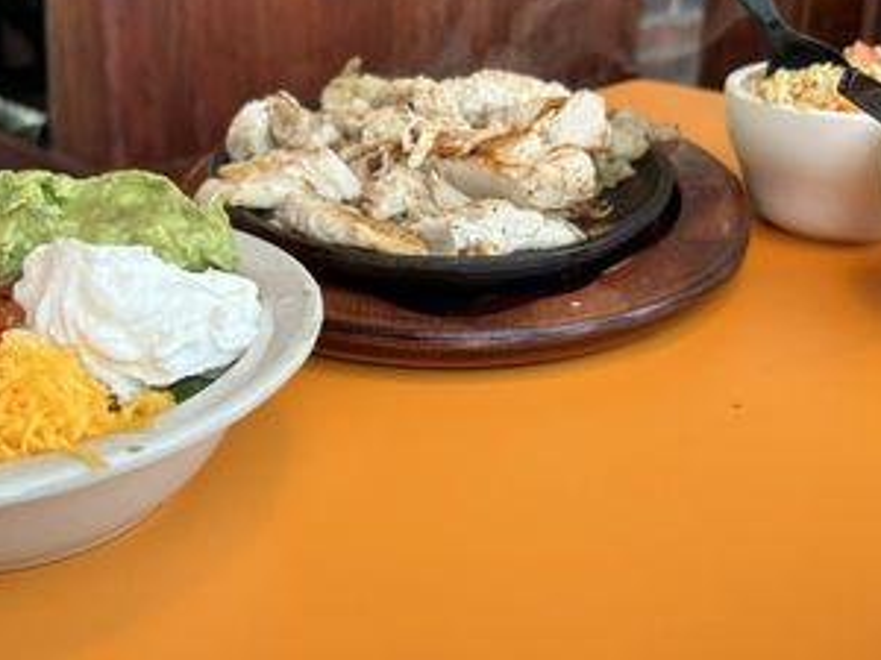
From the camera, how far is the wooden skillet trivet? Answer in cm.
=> Looks like 75.9 cm.
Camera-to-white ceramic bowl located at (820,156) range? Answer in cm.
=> 85.1 cm or so.
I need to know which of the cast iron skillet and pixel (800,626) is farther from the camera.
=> That's the cast iron skillet.
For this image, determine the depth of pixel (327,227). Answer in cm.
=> The depth is 76.7 cm.
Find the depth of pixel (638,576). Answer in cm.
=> I'd estimate 62.4 cm.
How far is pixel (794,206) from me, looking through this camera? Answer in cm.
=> It's about 88.8 cm away.
